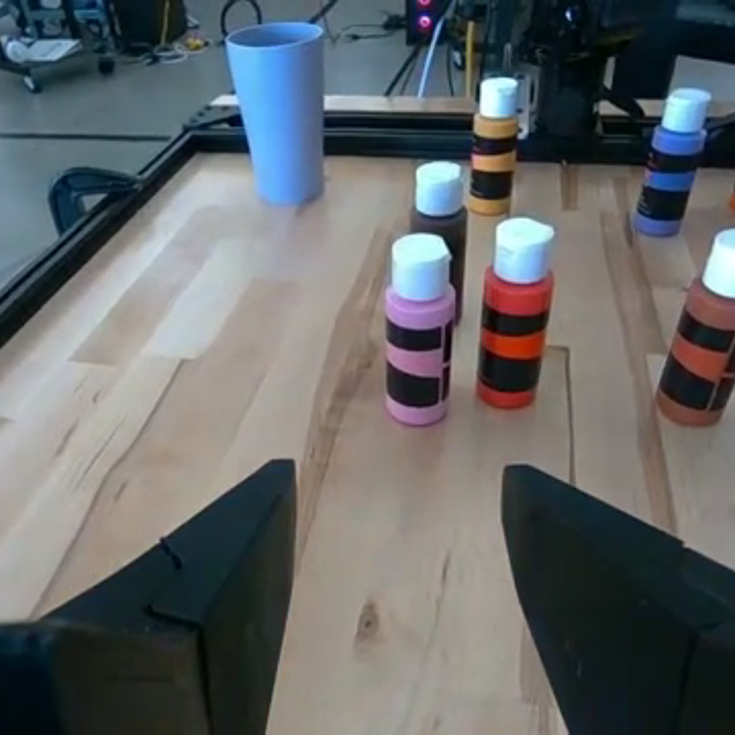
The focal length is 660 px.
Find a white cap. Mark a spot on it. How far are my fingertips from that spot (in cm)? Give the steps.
Where the fingertips would meet: pixel (402, 489), depth: about 11.0 cm
White cap: pixel (523, 237), depth: about 30.7 cm
Ahead = object depth - fingertip depth = 30.7 - 11.0 = 19.7 cm
Right of the fingertips: about 7.5 cm
Down from the fingertips: about -8.2 cm
Distance = sqrt(ahead^2 + right^2 + down^2) = sqrt(19.7^2 + 7.5^2 + (-8.2)^2) = 22.6 cm
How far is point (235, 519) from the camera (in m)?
0.083
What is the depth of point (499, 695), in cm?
24.3
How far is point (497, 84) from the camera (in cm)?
48.3
